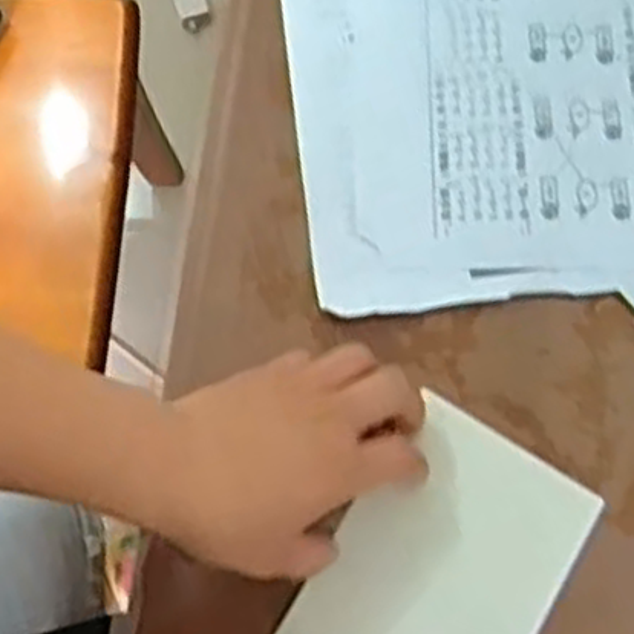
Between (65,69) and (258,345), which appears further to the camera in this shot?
(65,69)

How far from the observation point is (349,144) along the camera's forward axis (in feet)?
1.875

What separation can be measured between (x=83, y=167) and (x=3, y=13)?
0.531 feet

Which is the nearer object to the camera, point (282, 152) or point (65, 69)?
point (282, 152)

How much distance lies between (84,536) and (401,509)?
183 millimetres

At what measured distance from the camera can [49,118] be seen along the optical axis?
926mm

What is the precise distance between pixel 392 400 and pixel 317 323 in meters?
0.074

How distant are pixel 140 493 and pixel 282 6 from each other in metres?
0.297

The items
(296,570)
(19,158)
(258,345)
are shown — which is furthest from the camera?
(19,158)

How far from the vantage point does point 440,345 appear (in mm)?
551

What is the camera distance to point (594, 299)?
0.556 metres

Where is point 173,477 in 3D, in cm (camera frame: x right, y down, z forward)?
(-5.7, 6.3, 43.9)

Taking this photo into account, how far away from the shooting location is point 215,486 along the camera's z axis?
0.450 metres

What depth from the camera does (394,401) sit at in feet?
1.641

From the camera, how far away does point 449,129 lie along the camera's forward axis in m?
0.573

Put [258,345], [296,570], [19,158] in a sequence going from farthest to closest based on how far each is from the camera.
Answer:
[19,158], [258,345], [296,570]

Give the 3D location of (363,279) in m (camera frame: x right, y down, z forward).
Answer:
(0.024, -0.020, 0.549)

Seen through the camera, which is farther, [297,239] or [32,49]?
[32,49]

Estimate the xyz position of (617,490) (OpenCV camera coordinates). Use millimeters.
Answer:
(148, 85, 536)

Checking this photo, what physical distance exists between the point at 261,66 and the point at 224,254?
0.111 metres

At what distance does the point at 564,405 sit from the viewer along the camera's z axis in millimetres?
547

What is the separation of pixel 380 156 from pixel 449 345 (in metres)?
0.108

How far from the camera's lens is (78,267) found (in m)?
0.910
